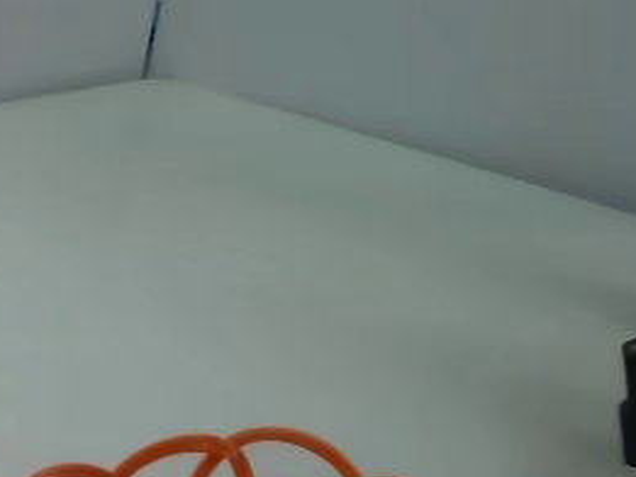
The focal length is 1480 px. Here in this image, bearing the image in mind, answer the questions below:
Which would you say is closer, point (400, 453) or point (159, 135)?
point (400, 453)

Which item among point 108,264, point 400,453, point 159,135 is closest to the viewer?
point 400,453

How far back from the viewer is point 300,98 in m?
0.901

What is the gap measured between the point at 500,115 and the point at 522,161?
29mm

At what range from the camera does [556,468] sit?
19.72 inches

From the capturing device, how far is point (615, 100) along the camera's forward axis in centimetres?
83.6

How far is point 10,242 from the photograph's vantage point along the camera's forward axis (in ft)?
1.950

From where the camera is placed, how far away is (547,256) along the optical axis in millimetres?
740

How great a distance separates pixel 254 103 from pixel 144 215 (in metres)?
0.261

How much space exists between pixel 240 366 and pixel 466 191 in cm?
32.8

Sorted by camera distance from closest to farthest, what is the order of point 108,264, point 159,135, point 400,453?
point 400,453, point 108,264, point 159,135

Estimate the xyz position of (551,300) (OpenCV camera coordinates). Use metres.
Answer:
(0.104, 0.028, 0.674)

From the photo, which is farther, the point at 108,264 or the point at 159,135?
the point at 159,135

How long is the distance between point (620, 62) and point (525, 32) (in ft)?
0.178

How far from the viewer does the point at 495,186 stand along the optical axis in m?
0.852

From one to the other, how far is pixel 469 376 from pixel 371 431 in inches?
3.12

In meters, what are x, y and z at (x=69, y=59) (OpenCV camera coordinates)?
(-0.138, -0.100, 0.820)

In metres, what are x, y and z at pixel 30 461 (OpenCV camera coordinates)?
(-0.083, 0.065, 0.426)

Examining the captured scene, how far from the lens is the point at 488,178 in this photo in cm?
86.5

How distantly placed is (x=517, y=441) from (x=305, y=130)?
15.81 inches

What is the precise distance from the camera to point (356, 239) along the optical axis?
0.700m

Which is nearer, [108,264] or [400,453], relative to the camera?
[400,453]

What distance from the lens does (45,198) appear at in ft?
2.163
